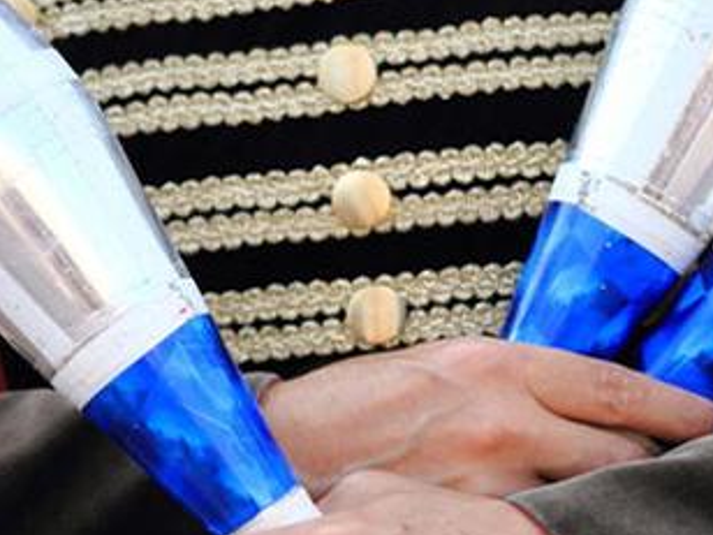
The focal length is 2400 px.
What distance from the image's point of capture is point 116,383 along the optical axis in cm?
157

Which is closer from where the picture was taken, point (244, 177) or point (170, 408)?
point (170, 408)

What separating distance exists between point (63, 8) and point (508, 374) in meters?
0.52

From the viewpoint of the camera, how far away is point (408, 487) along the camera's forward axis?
1.54m

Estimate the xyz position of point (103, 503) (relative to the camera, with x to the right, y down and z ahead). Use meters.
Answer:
(-0.17, 0.16, 1.65)

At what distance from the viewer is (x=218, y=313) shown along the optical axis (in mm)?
1856

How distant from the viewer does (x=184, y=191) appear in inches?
73.1

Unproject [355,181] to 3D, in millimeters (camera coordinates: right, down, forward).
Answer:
(-1, -64, 1797)

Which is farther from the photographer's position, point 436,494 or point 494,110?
point 494,110

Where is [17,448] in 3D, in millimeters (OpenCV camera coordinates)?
(-236, 126, 1678)

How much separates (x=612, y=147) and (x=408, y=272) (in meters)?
0.25

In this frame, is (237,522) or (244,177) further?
(244,177)

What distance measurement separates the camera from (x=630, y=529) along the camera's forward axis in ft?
5.04

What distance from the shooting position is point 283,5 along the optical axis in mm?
1876

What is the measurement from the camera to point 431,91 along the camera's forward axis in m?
1.84

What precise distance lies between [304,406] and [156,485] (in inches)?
4.6

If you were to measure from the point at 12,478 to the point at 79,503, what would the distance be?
0.17 ft

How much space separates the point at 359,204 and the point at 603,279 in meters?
0.24

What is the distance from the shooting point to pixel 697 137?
64.0 inches

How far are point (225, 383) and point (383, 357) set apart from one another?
0.13 m

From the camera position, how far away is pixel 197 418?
156cm
